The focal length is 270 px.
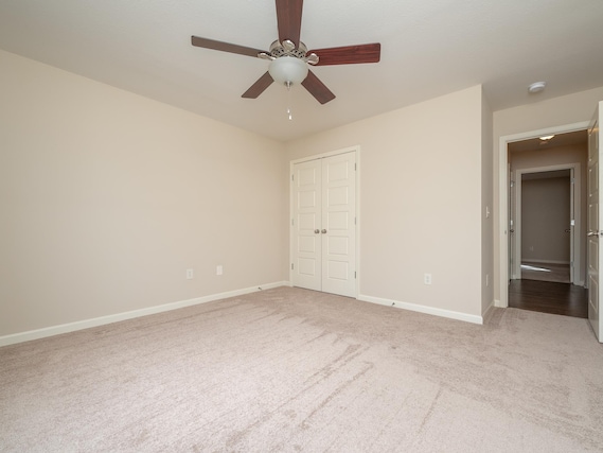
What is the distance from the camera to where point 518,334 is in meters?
2.44

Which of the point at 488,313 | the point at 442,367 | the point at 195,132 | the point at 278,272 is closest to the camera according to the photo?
the point at 442,367

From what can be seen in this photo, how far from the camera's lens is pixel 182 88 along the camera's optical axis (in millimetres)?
3021

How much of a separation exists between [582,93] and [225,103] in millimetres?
4156

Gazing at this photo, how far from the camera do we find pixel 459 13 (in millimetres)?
1846

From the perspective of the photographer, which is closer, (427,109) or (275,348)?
(275,348)

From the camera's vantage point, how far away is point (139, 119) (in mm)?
3226

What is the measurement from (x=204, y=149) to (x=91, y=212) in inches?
60.5

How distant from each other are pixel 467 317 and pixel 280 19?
318 centimetres

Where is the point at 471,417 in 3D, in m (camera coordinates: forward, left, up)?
(1.38, -0.90, -1.01)

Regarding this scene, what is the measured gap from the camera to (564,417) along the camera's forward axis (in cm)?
135

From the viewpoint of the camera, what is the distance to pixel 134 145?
319 centimetres

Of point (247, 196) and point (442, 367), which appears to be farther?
point (247, 196)

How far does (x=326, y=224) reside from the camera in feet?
13.9

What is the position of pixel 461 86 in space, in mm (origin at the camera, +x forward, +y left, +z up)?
(2818, -1738, 1514)

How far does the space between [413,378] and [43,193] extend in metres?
3.57

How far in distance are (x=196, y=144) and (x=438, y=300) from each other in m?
3.68

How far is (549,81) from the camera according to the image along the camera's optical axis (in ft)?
8.81

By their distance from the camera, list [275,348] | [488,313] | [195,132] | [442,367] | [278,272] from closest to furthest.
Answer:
[442,367]
[275,348]
[488,313]
[195,132]
[278,272]

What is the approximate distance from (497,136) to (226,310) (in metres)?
4.19

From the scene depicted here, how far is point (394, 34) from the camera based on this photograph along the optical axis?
2.07 m

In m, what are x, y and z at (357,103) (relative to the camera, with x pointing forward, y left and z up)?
(3.26, -0.70, 1.51)
